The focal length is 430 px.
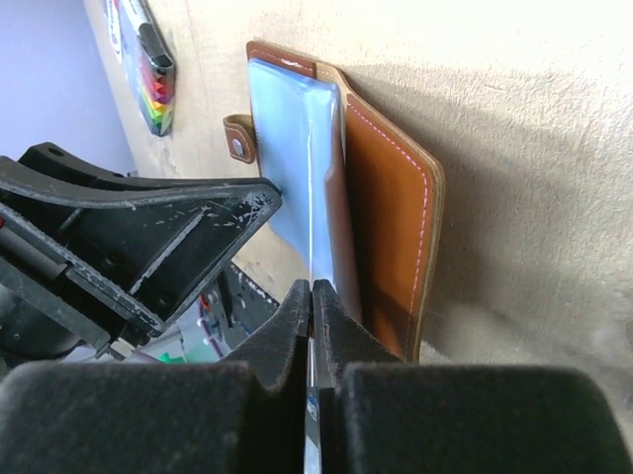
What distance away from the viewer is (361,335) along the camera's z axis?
94 mm

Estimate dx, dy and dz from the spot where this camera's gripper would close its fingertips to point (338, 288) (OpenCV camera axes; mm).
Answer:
(10, 2, 15)

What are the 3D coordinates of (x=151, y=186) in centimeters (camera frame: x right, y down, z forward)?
(-7.9, -2.4, 20.6)

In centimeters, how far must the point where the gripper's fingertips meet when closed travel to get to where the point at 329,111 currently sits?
6.5

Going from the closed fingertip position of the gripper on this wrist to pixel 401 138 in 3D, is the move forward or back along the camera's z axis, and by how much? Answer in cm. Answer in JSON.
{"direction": "back", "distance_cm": 2.3}

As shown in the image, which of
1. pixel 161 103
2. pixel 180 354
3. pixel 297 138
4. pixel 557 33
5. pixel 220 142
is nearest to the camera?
pixel 557 33

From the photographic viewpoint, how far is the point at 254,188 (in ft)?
0.643

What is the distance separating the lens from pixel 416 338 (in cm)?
14.4

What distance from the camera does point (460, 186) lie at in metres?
0.133

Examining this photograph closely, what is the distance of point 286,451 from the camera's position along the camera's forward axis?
6.0 centimetres

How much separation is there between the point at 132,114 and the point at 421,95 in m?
0.486

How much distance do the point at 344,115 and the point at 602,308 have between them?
10.1cm

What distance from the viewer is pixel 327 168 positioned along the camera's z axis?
163mm

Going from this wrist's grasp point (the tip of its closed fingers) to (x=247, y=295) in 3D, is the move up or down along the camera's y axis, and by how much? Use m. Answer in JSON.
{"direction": "down", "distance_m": 0.032}

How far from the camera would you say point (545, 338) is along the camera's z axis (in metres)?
0.125

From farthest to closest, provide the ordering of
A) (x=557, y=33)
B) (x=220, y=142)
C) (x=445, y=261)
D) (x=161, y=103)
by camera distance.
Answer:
1. (x=161, y=103)
2. (x=220, y=142)
3. (x=445, y=261)
4. (x=557, y=33)

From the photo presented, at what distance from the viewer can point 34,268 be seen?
180 mm

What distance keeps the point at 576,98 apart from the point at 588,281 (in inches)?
1.79

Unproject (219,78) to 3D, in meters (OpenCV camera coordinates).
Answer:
(-0.059, -0.097, 0.262)

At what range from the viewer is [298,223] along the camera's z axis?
21.3 cm

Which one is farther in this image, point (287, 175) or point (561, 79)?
point (287, 175)

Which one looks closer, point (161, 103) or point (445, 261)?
point (445, 261)

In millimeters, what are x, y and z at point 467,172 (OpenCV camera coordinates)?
(45, -19, 129)

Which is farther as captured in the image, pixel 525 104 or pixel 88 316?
pixel 88 316

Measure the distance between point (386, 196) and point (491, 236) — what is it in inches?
1.38

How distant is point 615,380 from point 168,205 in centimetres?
17.3

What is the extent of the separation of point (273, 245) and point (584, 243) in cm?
19.9
